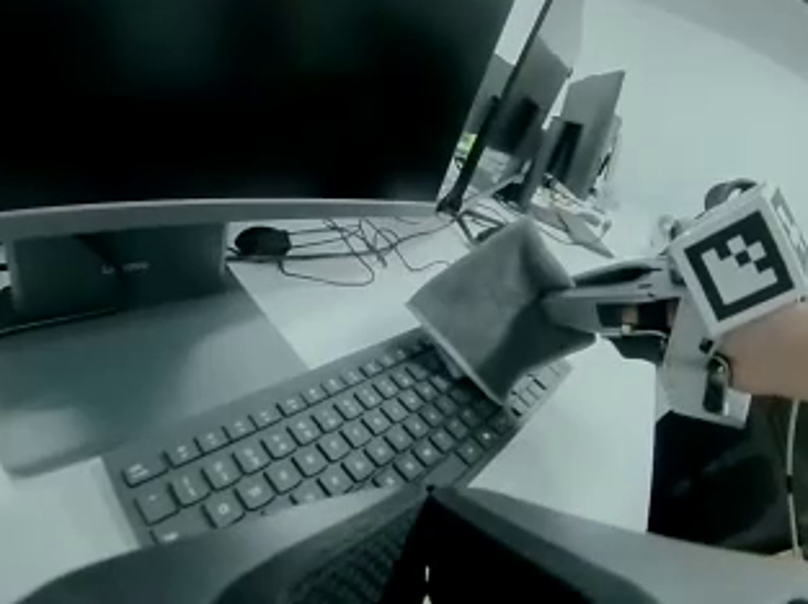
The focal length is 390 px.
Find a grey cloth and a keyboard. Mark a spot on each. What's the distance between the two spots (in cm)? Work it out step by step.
Grey cloth: pixel (481, 313), depth ≈ 32.5 cm
Keyboard: pixel (378, 419), depth ≈ 26.6 cm
Gap in the image plane ≈ 10.9 cm
Depth gap = 32.5 − 26.6 = 5.9 cm
Distance = √(gap in the image plane² + depth gap²) = √(10.9² + 5.9²) = 12.4 cm
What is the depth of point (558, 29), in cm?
45.4
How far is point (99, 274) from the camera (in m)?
0.24
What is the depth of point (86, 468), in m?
0.17
